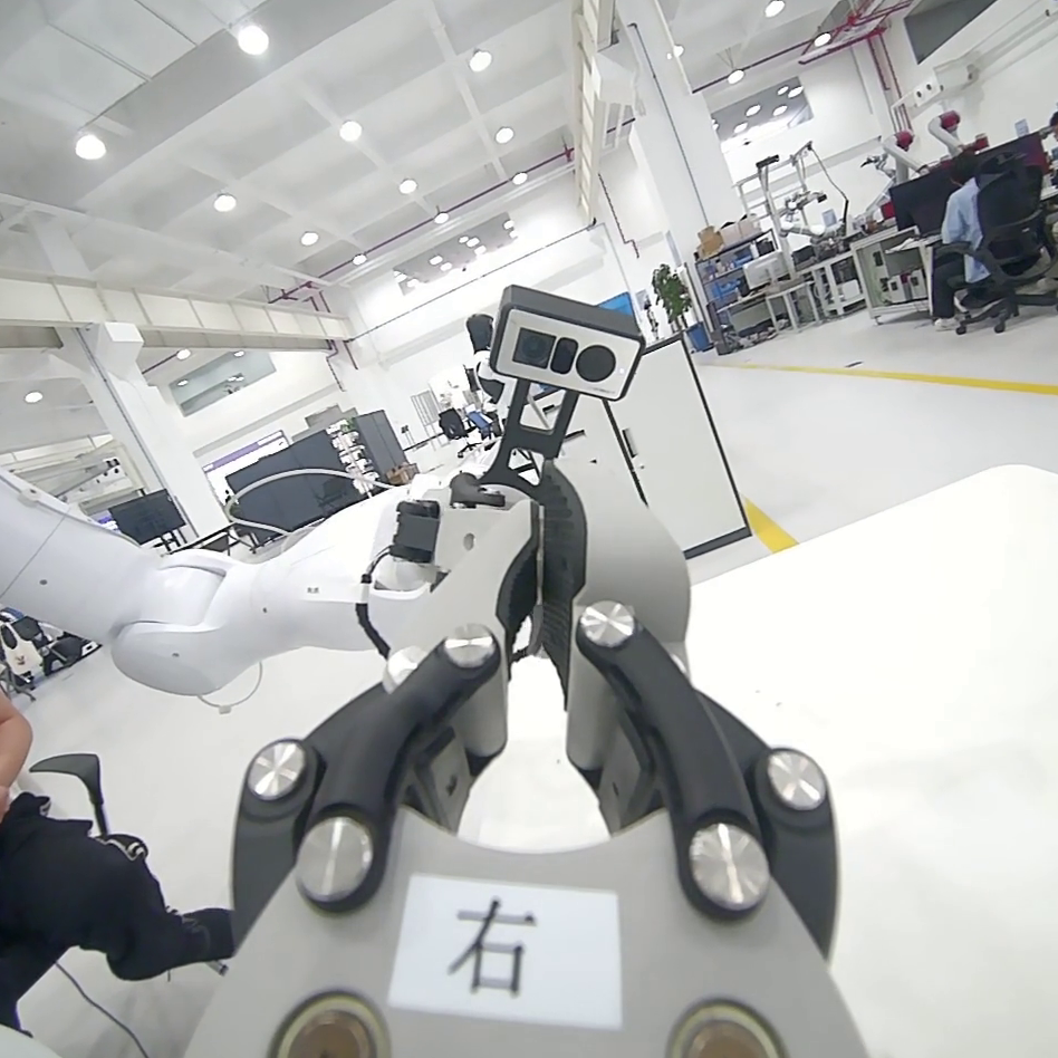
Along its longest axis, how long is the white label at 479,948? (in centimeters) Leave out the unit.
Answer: 2.4
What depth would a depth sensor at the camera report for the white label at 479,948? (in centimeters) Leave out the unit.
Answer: 5.4
